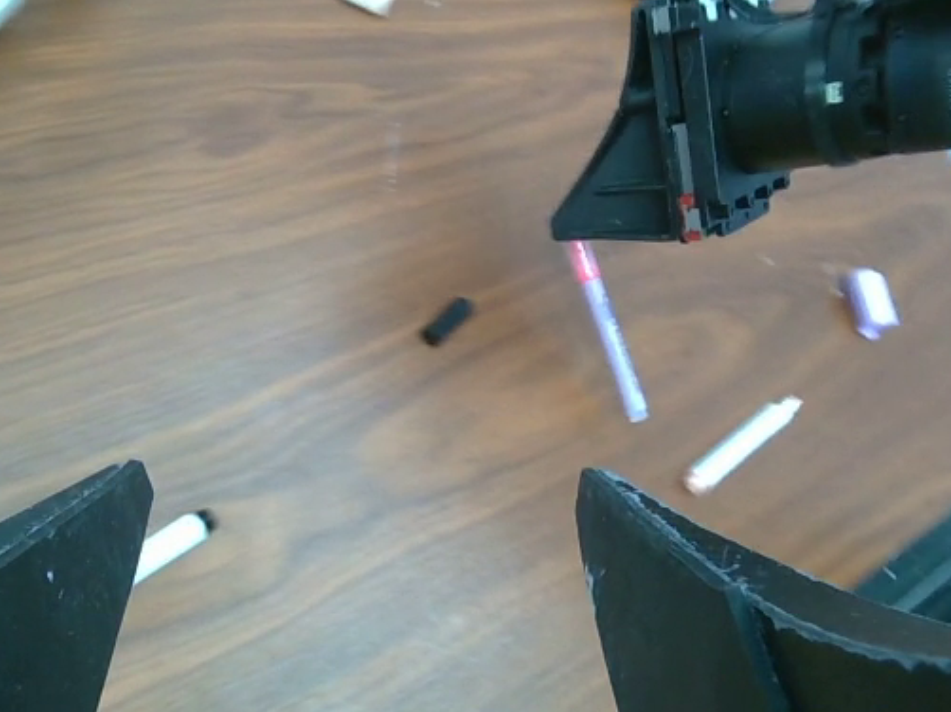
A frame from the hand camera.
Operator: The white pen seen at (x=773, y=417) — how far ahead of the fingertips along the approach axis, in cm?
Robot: about 19.5 cm
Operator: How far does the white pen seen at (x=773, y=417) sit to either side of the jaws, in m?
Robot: right by 0.241 m
